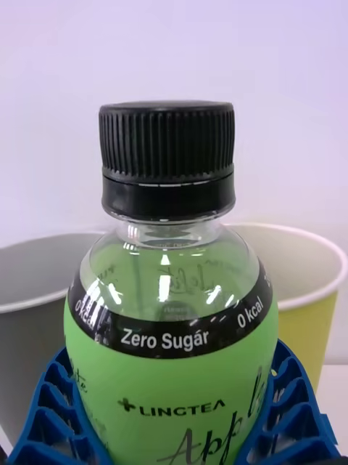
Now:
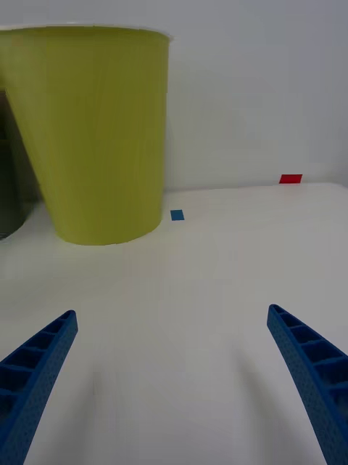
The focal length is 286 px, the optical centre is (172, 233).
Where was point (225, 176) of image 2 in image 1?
out of view
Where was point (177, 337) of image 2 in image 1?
out of view
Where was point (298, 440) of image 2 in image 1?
out of view
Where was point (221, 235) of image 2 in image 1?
out of view
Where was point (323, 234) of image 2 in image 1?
out of view
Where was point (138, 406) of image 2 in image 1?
out of view
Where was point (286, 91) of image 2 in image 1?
out of view
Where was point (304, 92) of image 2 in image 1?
out of view
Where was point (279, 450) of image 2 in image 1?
out of view
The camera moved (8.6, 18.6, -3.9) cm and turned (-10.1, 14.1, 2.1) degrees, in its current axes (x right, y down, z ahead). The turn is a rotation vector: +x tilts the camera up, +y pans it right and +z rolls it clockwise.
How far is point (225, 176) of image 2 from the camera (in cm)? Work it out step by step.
Same point in image 1: out of view, so can't triangulate
Depth by eye ≈ 53.4 cm
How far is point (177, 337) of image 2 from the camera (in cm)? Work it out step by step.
Same point in image 1: out of view, so can't triangulate
Depth by eye ≈ 23.1 cm
